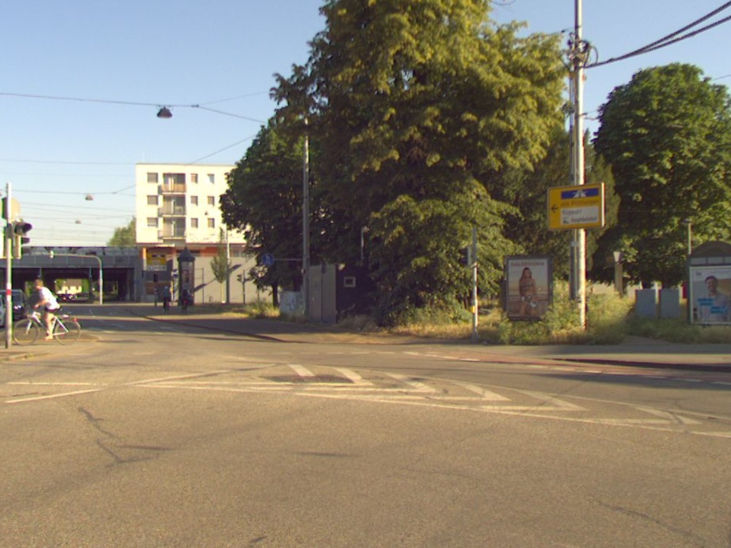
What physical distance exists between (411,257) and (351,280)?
17.8ft

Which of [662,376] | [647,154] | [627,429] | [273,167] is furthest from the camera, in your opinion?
[273,167]

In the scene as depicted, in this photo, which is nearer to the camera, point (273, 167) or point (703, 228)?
point (703, 228)

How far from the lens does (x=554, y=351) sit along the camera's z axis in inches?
876

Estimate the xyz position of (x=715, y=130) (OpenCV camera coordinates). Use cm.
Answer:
(1784, -714, 4222)

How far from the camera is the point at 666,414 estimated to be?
32.3 ft

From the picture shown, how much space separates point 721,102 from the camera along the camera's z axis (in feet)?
139

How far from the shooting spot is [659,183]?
40.5m

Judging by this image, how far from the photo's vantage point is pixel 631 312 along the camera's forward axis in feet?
79.5

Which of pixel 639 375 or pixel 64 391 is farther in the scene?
pixel 639 375

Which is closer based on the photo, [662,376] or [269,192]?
[662,376]

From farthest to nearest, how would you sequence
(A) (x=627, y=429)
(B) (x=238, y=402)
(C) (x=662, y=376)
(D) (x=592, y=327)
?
1. (D) (x=592, y=327)
2. (C) (x=662, y=376)
3. (B) (x=238, y=402)
4. (A) (x=627, y=429)

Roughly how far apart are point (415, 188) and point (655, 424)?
20.4 metres

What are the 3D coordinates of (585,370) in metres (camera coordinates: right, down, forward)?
(4.66, 2.01, 17.24)

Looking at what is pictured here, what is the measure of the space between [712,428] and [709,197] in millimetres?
35910

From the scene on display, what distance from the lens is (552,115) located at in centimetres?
2931

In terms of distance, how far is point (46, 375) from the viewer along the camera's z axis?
13.1 metres

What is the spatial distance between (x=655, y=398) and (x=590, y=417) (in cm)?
250

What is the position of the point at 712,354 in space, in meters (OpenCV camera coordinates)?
(8.37, 1.90, 19.91)

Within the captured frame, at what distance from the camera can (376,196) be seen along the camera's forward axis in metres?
29.0

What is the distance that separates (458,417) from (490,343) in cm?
1555

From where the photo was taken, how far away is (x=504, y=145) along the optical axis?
2769 centimetres

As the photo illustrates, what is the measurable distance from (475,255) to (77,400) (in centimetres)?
1648
